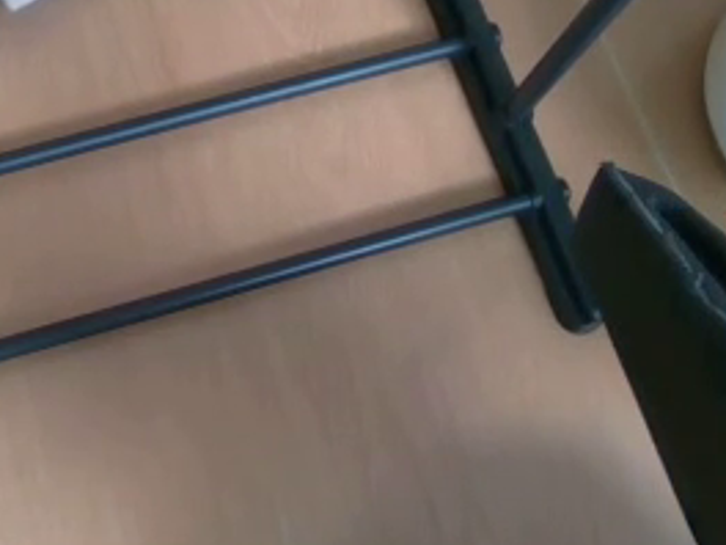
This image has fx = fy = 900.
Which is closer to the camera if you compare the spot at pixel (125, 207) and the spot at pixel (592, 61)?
Out of the spot at pixel (125, 207) and the spot at pixel (592, 61), closest to the camera is the spot at pixel (125, 207).
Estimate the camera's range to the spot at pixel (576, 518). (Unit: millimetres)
Seen from the camera, the spot at pixel (576, 518) lies at a depth of 787 millimetres.
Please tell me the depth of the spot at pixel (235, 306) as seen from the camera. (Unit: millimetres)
Seen from the camera, the spot at pixel (235, 306) lies at a depth of 778 millimetres.
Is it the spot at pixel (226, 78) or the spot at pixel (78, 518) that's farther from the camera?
Ranking the spot at pixel (226, 78) and the spot at pixel (78, 518) by depth, the farther comes out as the spot at pixel (226, 78).
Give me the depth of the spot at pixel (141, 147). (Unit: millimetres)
From where the picture was taken, the spot at pixel (141, 147) is about 800 millimetres away.
